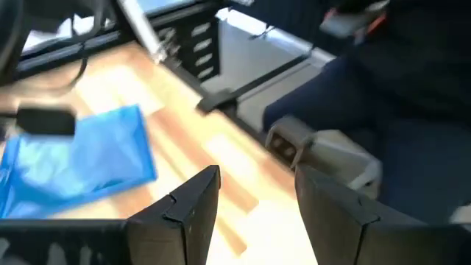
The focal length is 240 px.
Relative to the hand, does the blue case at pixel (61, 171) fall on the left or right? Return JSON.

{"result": "left"}

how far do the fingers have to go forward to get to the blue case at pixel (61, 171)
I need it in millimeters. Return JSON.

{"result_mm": 178}

